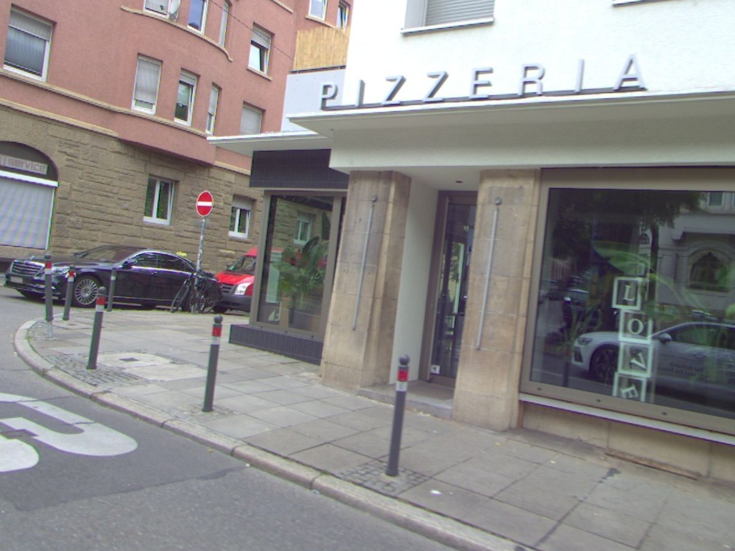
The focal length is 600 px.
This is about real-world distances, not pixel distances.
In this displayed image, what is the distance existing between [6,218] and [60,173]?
2.03 meters

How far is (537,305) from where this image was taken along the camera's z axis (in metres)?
6.05

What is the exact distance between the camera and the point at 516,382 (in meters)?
6.11

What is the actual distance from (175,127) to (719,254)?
60.6 feet

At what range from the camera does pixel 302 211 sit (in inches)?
1020

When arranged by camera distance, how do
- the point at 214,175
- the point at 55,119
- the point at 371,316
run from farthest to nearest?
the point at 214,175
the point at 55,119
the point at 371,316

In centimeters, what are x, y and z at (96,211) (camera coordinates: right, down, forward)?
(-886, -205, 2080)

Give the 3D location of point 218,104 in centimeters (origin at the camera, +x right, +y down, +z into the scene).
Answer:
(-574, -639, 2406)

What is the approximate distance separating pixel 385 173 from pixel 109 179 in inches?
649

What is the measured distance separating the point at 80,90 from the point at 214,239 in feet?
22.8

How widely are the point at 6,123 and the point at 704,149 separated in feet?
62.8

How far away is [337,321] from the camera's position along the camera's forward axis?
7.36m

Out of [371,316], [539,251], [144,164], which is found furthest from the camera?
[144,164]

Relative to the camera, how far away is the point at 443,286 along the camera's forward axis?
27.0 ft

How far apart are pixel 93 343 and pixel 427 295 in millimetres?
4591

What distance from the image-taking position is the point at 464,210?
867cm

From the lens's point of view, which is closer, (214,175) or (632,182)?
(632,182)

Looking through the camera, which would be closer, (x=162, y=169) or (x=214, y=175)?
(x=162, y=169)

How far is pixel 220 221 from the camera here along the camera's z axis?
2490cm

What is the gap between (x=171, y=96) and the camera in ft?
71.5

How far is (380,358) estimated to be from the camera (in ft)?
23.7

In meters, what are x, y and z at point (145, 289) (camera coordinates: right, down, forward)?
(-5.18, 0.32, 14.80)

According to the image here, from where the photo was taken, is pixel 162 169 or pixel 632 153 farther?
pixel 162 169
